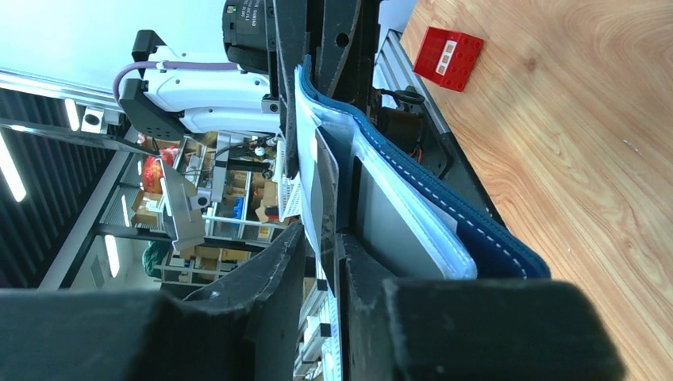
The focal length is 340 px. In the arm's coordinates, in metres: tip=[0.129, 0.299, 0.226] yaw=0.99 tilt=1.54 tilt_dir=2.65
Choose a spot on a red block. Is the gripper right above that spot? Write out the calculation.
Red block: at (449, 51)
Where the gripper would land: (650, 282)
Offset right in the image ≈ -0.060 m
Offset up in the image ≈ 0.301 m
Image right, in the arm's axes = (cos(yaw), sin(yaw)) = (cos(0.99), sin(0.99)) = (0.549, 0.836)
Image up, in the arm's axes = (-sin(yaw), cos(yaw)) = (-0.836, 0.549)
Move = offset right · image right + offset up · image up = -0.060 · (0.549, 0.836) + 0.301 · (-0.836, 0.549) = (-0.285, 0.115) m
Goal = tip + move = (0.129, 0.299) + (-0.285, 0.115) = (-0.156, 0.414) m
Distance to move = √((-0.285)² + 0.115²) = 0.307 m
Lined up (within 0.02 m)? 0.307 ≥ 0.02, so no
